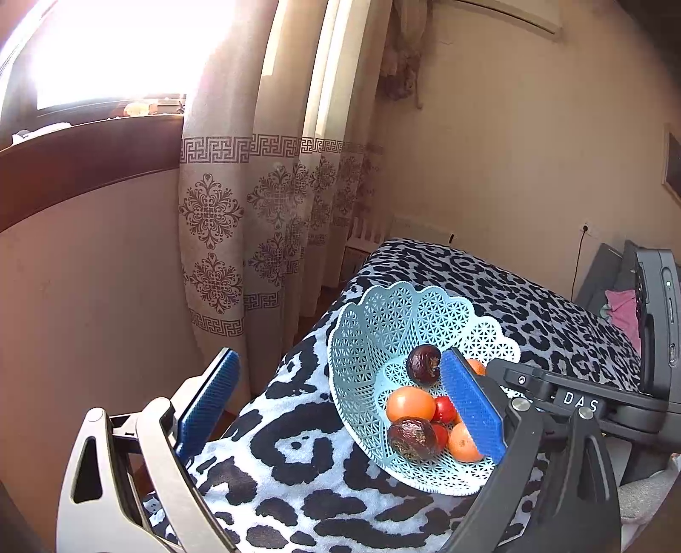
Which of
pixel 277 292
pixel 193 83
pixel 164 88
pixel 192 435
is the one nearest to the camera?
pixel 192 435

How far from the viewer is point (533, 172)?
120.6 centimetres

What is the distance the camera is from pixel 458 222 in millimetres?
1537

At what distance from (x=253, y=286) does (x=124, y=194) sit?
0.387 m

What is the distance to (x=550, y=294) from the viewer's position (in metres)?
0.463

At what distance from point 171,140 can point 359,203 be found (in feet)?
4.559

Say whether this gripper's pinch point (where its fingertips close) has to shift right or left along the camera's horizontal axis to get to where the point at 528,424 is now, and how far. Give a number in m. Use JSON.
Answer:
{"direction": "right", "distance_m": 0.058}

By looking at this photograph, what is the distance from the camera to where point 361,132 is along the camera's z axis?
1.139 meters

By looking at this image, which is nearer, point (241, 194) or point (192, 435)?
point (192, 435)

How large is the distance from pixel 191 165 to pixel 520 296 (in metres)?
0.679

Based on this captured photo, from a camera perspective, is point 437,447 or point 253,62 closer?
point 437,447

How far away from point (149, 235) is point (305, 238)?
56.5 cm

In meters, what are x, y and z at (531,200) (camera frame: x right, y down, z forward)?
(1.229, -0.499, 1.276)

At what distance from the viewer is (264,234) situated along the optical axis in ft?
1.969

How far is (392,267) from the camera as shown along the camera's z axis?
1.343 feet

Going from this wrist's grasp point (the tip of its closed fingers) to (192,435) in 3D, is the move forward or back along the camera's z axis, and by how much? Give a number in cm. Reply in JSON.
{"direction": "back", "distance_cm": 6.5}

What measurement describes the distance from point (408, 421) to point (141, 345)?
56.4cm

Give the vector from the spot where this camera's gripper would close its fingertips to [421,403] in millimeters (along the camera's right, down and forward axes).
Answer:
(67, 65, 56)

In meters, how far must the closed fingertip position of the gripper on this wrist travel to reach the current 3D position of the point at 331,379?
0.051

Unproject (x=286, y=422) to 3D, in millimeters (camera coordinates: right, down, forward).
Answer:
(-41, 113, 182)

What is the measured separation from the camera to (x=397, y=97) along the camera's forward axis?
1189 millimetres

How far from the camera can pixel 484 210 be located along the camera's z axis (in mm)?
1435

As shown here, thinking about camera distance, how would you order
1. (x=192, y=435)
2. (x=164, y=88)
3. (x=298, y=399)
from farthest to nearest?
(x=164, y=88) → (x=298, y=399) → (x=192, y=435)

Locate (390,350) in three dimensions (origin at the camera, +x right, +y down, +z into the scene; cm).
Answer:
(5.6, 7.5, 26.5)

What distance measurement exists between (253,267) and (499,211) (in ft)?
4.952

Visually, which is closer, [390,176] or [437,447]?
[437,447]

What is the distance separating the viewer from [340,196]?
49.76 inches
